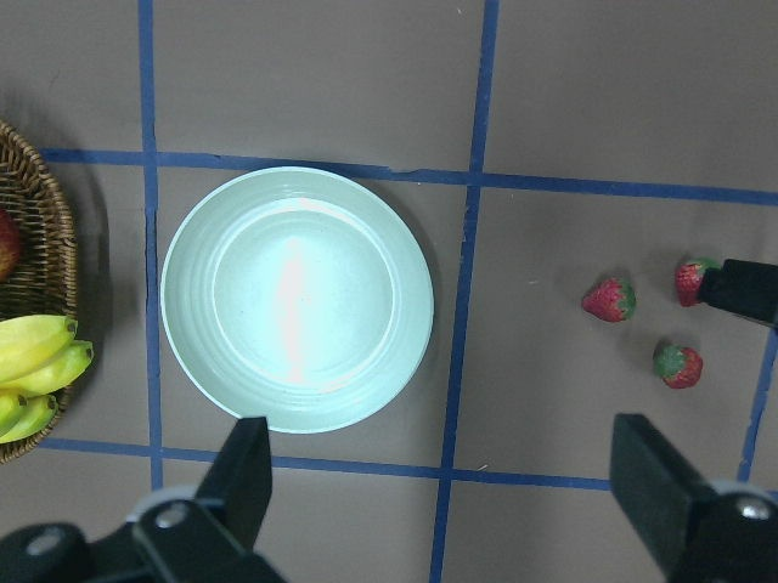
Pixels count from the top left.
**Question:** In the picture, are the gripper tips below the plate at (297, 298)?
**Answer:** Yes.

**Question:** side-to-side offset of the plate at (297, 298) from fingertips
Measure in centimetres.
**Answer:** That's 9.4 cm left.

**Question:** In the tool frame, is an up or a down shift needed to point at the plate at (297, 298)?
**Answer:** It's down.

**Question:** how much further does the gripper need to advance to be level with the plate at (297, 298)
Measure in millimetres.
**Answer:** 270 mm in the pointing direction.

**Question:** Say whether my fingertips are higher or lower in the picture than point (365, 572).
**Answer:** In the picture, the fingertips appear higher than point (365, 572).

